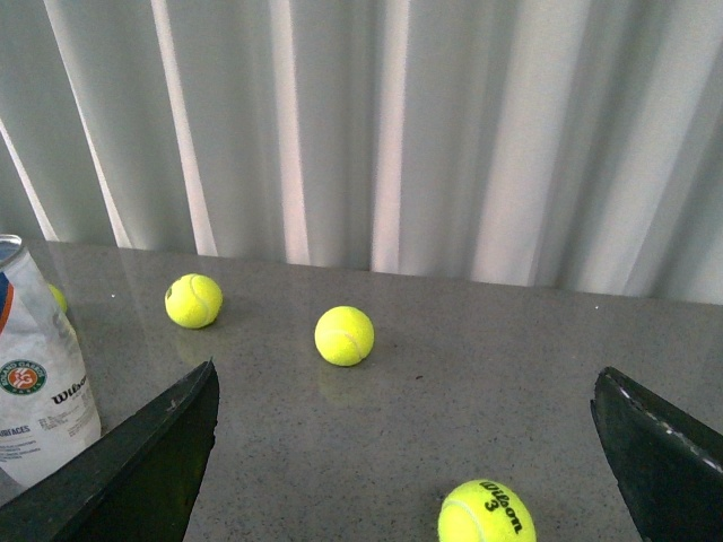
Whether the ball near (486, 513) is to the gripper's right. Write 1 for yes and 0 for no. 1
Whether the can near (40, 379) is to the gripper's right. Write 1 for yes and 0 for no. 0
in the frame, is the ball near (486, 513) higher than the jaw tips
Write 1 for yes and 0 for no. 0
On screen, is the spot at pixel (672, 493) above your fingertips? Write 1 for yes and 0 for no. 0
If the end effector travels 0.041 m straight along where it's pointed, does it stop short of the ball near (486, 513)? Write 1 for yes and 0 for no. 1
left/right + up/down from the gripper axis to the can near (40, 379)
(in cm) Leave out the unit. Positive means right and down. -23.4, 14.9
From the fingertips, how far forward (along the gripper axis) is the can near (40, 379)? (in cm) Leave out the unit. 15.7
